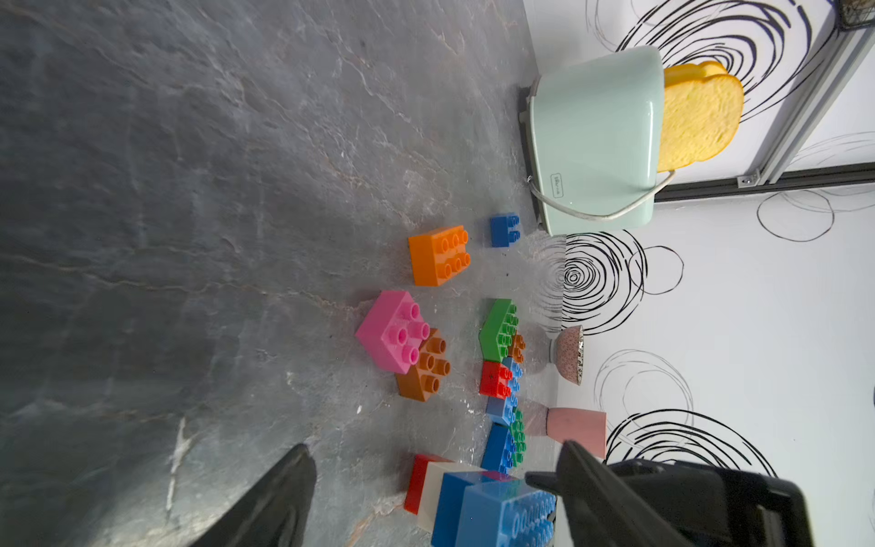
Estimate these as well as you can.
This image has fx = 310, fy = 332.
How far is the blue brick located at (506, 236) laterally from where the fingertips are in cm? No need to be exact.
right: 8

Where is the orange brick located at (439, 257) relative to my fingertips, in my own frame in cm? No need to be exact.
right: 0; up: 1; forward: 12

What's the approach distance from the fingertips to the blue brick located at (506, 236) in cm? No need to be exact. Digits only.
25

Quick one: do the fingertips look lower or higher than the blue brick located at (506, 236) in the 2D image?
lower

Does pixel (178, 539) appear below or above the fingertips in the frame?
below

